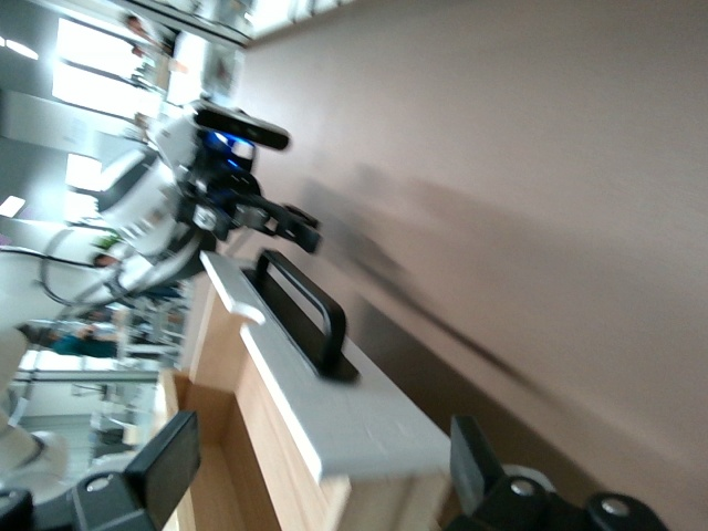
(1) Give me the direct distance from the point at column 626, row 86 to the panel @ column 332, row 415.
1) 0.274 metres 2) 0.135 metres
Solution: 1
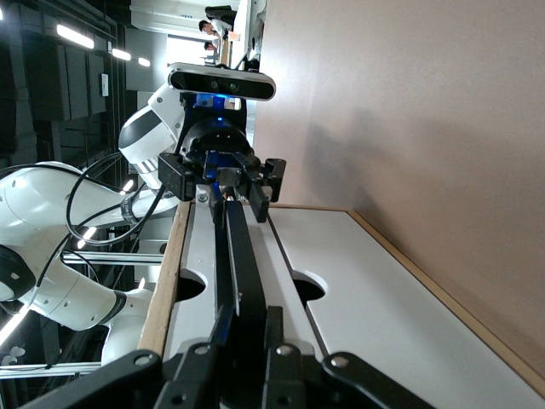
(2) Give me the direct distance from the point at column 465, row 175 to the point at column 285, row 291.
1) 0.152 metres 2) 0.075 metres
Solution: 1
